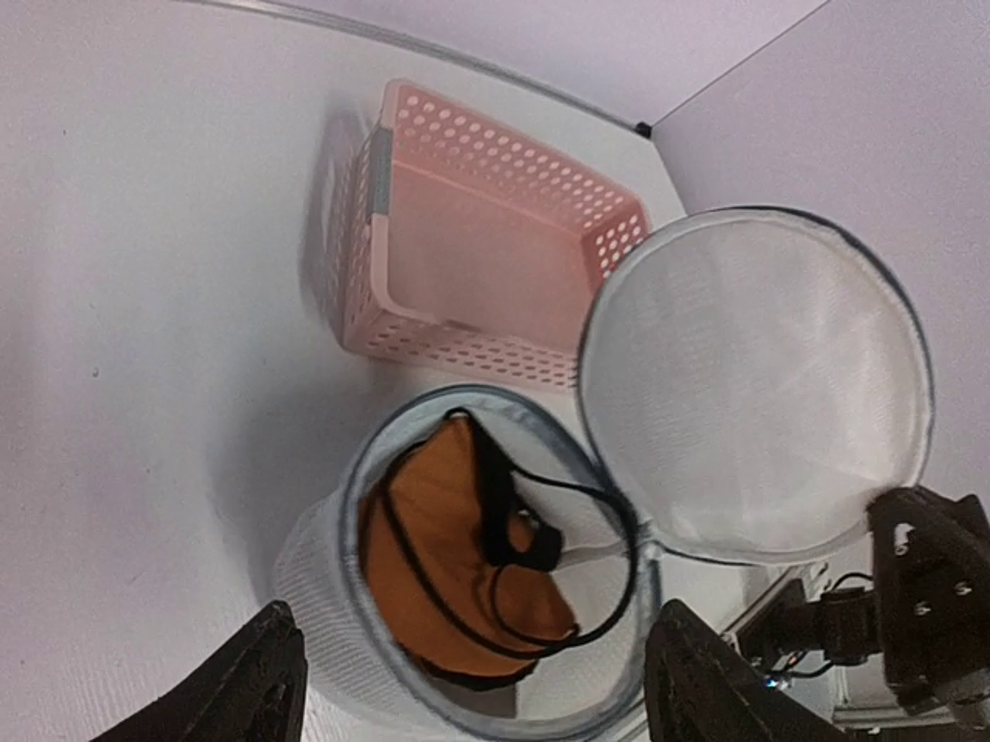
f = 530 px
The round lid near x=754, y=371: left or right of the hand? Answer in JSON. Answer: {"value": "right"}
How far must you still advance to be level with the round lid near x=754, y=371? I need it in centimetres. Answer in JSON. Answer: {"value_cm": 10.9}
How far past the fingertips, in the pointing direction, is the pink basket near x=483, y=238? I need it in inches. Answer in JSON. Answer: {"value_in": 16.3}
